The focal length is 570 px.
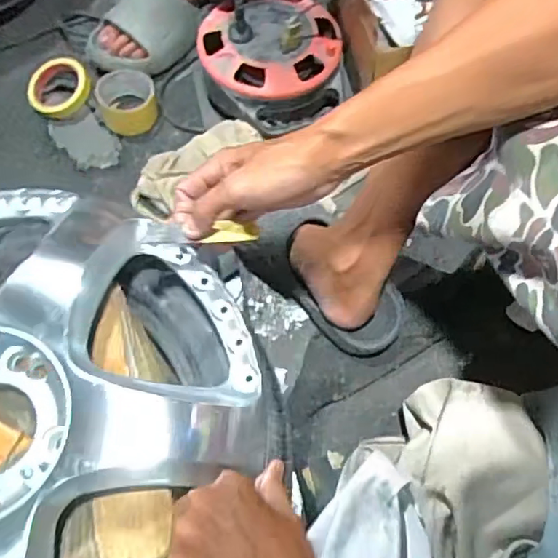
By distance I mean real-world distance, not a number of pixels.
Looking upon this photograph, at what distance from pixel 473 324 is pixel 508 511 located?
0.734 ft

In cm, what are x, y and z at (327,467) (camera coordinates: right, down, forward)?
(5.4, 21.1, 64.1)

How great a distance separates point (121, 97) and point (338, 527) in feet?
2.274

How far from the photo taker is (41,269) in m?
0.555

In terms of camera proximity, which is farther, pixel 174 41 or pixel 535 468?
pixel 174 41

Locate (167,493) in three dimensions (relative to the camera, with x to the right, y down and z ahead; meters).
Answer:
(-0.088, 0.170, 0.451)

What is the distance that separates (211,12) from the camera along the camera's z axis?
84.7 centimetres

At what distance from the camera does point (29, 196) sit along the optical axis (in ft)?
1.782

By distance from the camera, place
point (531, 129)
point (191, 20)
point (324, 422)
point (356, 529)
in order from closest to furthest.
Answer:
point (531, 129)
point (356, 529)
point (324, 422)
point (191, 20)

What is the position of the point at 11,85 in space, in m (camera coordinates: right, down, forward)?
(-0.436, -0.315, 0.922)

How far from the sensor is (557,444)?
52.6cm

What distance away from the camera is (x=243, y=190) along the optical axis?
424 mm

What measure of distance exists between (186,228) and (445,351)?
1.240 feet

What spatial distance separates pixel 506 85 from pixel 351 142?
107 mm

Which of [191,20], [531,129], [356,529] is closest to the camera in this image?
[531,129]

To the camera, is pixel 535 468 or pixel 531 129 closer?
pixel 531 129

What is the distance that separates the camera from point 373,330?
679mm

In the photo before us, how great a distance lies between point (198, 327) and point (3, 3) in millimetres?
735

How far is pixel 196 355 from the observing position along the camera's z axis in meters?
0.543

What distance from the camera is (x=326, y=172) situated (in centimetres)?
42.7

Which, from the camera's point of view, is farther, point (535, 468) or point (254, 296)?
point (254, 296)

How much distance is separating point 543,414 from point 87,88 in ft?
2.543

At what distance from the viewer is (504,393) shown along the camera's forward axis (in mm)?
576
